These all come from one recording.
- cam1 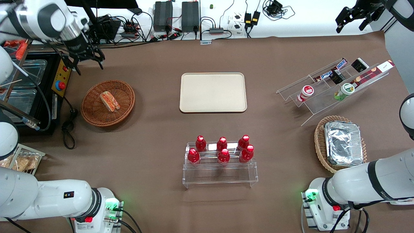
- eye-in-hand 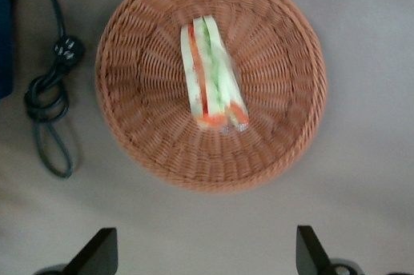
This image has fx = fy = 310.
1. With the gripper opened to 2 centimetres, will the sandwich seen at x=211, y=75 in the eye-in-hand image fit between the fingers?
no
